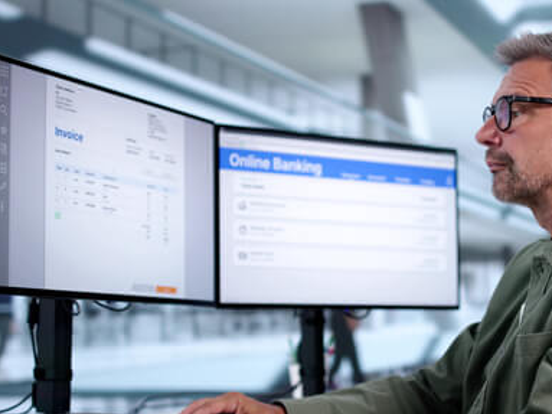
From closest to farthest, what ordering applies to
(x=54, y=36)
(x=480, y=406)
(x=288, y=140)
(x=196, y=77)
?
(x=480, y=406), (x=288, y=140), (x=54, y=36), (x=196, y=77)

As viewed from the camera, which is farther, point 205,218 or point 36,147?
point 205,218

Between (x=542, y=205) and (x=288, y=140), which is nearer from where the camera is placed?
(x=542, y=205)

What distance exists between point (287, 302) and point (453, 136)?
11.8 meters

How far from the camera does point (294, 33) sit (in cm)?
890

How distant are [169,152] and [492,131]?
61 centimetres

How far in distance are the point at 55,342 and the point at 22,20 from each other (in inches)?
196

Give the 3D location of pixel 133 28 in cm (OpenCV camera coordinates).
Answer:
(-120, -151, 781)

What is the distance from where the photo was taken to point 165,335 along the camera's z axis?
8.46 meters

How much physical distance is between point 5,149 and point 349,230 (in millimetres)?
894

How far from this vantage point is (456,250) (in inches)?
88.8

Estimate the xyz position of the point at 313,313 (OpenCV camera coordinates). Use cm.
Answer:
(9, 25, 216)

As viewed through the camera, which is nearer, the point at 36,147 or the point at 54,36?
the point at 36,147

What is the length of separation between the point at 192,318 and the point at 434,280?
6680 millimetres

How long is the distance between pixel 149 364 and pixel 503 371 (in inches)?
287

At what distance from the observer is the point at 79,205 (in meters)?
1.61

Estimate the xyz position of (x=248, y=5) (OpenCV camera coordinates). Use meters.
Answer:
(-0.24, -1.76, 8.10)

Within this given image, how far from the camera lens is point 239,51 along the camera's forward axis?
8.70m

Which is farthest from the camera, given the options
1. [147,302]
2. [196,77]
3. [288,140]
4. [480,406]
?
[196,77]

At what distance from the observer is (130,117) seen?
1.70 meters

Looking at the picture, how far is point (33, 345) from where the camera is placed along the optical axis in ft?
5.43

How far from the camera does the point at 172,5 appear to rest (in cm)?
807

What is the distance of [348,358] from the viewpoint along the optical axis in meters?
4.87
